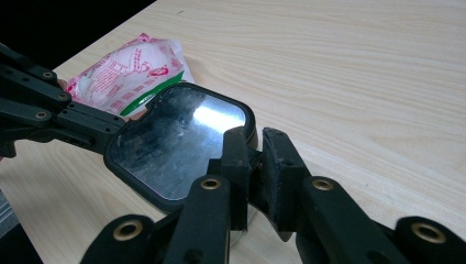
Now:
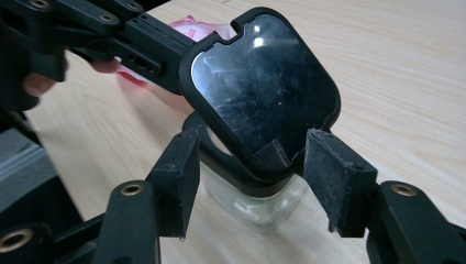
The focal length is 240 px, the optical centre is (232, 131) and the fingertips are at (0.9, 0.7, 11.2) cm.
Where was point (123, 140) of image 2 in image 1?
[83, 173]
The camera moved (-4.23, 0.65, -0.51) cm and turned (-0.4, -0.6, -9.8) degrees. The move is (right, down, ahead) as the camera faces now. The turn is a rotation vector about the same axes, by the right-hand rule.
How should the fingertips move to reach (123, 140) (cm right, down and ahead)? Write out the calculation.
Match in image 1: (83, 173)
Lens distortion: small
Without the rotation = (83, 173) rotated by (0.4, 0.6, 9.8) degrees = (82, 145)
Shift in x = 82 - 123 = -41 px
Pixels from centre = 82 - 232 = -150 px
Depth = (focal length * move right - pixels from centre * move ahead) / shift = (240 * (-4.23) - (-150) * (-0.51)) / (-41) = (-1015.2 - 76.5) / (-41) = -1091.7 / (-41) = 26.6 cm
Right of the camera = (x - centre x) * depth / focal length = (123 - 232) * 26.6 / 240 = -12.1 cm
Down from the camera = (y - centre y) * depth / focal length = (140 - 131) * 26.6 / 240 = 1.0 cm
From the fingertips = (right, down, depth) - fingertips = (-12.1, 1.0, 26.6) - (0.9, 0.7, 11.2) = (-13.0, 0.3, 15.4) cm
Would closing now pinch that exact spot? no
